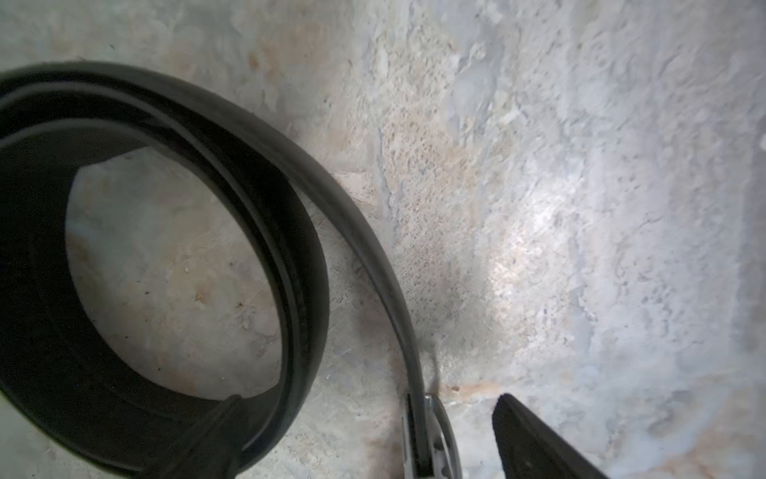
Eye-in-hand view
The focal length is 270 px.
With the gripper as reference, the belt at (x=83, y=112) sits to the left.
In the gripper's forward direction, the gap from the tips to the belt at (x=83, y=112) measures 3 centimetres.
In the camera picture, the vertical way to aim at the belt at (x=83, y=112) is up.
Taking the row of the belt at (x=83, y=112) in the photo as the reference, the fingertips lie below it.
